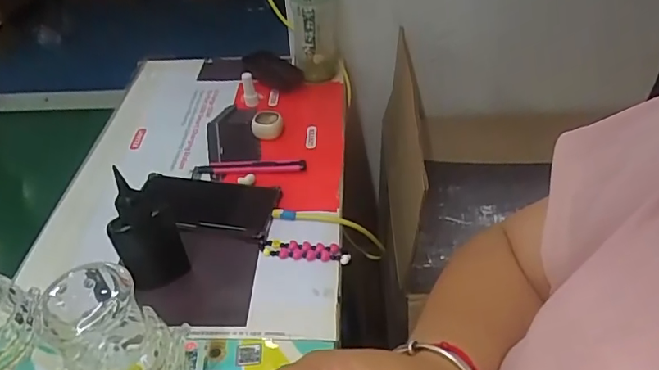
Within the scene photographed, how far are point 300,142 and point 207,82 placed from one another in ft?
0.666

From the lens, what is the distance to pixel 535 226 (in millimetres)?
372

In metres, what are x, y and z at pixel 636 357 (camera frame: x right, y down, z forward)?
(0.132, 0.074, 0.214)

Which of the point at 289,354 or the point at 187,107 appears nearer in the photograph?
the point at 289,354

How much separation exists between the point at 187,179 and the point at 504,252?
389 mm

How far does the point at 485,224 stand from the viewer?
0.784 metres

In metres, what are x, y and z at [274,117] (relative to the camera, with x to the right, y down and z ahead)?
(-0.074, -0.091, 0.670)

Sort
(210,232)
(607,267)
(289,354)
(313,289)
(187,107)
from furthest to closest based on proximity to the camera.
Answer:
(187,107) > (210,232) > (313,289) > (289,354) > (607,267)

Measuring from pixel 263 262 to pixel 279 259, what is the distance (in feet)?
0.054

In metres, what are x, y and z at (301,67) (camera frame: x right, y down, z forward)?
(-0.043, -0.177, 0.753)

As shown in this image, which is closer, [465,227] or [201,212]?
[201,212]

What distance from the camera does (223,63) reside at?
0.799 meters

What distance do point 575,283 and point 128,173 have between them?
545 millimetres

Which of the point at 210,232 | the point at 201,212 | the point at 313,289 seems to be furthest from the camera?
the point at 201,212

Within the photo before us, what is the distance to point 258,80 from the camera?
773 mm

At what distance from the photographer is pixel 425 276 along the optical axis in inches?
29.09

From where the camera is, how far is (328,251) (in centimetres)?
51.7

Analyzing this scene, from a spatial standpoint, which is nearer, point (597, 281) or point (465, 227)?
point (597, 281)

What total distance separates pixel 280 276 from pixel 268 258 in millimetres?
27

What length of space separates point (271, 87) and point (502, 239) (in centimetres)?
48.9

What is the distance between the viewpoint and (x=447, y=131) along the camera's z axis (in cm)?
89.8

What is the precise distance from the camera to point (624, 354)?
0.219 metres

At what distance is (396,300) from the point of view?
2.257ft
